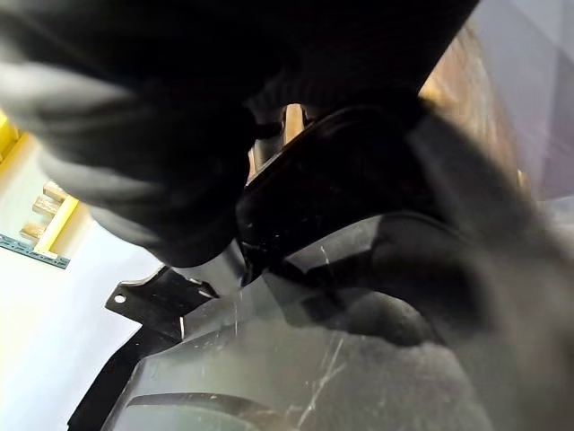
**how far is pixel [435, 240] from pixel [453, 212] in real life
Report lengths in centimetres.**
1.1 cm

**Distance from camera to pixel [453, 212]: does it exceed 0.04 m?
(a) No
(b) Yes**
b

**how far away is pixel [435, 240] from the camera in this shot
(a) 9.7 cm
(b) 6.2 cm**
b

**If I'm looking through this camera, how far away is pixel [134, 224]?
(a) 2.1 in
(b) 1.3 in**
a

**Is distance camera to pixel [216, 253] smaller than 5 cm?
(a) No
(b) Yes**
a

